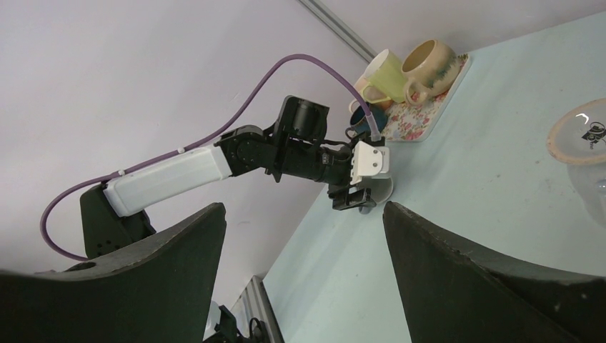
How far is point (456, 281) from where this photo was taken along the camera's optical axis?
0.260ft

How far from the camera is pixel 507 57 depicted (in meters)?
0.529

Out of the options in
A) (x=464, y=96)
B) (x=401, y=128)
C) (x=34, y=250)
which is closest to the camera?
(x=464, y=96)

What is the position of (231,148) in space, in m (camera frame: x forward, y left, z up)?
(0.452, 0.108, 0.035)

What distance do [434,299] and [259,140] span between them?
0.389 metres

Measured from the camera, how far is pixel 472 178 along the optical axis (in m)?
0.444

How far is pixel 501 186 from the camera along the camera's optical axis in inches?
15.65

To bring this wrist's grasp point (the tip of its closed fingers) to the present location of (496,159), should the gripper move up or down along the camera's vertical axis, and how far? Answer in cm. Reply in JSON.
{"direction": "up", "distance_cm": 3.5}

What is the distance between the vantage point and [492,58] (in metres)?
0.562

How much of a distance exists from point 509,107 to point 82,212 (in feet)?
2.104

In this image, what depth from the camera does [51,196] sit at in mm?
734

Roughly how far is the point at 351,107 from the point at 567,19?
1.462 ft

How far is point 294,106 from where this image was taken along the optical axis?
452 mm

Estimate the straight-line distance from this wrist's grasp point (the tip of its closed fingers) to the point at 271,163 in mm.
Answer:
323

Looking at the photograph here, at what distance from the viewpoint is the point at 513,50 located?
1.727 ft

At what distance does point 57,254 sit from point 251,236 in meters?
0.480

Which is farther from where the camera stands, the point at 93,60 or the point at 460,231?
the point at 93,60

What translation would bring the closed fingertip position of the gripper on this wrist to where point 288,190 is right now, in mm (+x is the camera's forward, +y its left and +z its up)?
(756, 50, -35)

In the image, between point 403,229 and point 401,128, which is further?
point 401,128

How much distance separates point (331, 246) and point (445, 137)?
313mm

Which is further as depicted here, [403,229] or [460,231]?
[460,231]

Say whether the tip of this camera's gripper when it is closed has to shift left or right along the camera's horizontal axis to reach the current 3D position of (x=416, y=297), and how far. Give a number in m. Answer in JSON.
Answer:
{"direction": "right", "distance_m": 0.040}

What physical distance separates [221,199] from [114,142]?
0.299m

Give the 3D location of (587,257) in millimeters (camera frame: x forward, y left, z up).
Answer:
(282, -261, -79)

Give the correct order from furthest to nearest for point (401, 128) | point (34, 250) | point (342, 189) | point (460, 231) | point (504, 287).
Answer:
point (34, 250) → point (401, 128) → point (342, 189) → point (460, 231) → point (504, 287)

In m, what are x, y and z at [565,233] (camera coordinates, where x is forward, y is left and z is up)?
(0.307, -0.262, -0.061)

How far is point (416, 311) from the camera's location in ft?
0.352
